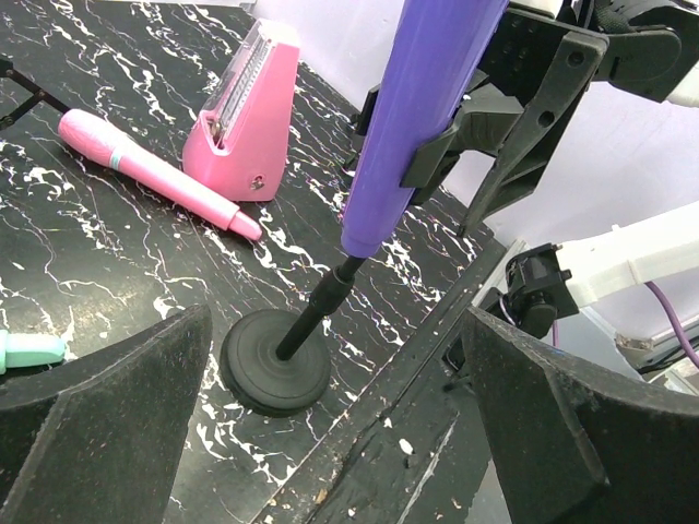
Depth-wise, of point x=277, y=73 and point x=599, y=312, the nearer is point x=277, y=73.
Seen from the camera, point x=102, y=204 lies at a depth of 44.0 cm.
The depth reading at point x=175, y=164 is 52.3 cm.
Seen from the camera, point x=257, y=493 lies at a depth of 34.2 cm.
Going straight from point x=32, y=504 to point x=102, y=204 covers 43.6 cm.
